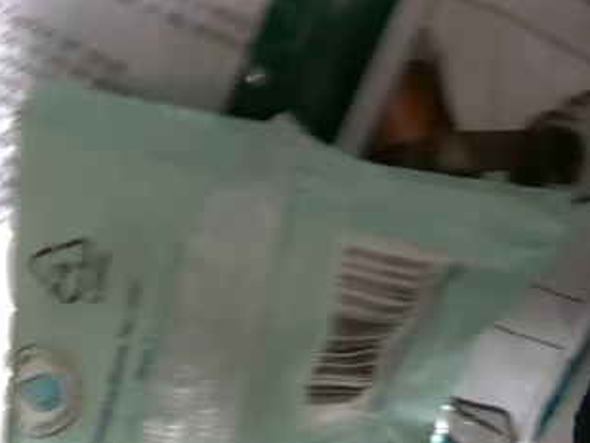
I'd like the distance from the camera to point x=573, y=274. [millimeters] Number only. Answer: 110
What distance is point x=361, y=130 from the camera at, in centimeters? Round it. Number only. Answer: 11
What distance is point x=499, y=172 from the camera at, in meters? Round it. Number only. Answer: 0.11
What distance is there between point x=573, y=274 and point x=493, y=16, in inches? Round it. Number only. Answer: 2
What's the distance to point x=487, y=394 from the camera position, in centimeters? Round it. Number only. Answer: 12
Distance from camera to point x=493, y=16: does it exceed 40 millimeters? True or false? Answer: true
